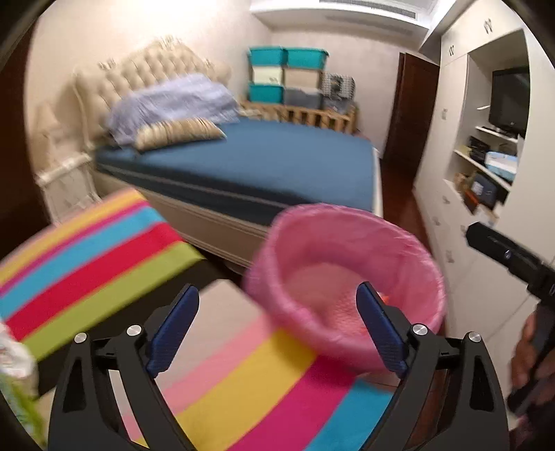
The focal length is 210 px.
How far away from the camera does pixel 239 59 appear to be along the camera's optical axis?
246.1 centimetres

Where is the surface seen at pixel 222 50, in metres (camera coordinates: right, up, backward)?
(-0.777, 2.442, -2.106)

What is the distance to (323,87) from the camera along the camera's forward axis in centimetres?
246.9

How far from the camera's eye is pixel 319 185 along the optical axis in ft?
2.55

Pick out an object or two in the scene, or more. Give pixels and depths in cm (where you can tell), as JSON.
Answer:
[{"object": "rainbow-striped box", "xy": [90, 257]}, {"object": "bin", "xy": [288, 264], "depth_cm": 33.7}]

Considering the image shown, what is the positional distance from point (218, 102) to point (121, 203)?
172.0cm

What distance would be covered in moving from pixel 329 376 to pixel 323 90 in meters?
3.17

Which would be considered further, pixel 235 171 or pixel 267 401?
pixel 235 171

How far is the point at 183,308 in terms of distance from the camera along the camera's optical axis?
0.296ft

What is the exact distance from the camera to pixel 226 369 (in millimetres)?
148

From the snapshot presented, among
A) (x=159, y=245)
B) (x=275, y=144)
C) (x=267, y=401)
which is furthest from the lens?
(x=275, y=144)

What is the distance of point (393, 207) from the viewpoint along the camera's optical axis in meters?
2.04

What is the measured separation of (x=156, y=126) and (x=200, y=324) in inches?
50.21

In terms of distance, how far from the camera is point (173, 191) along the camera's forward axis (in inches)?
36.20

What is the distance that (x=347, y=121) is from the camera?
2599 millimetres

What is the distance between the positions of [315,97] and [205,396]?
321.3cm

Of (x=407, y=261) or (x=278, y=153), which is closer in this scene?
(x=407, y=261)

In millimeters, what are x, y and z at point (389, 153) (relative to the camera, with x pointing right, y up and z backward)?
(1867, 1281, -3132)
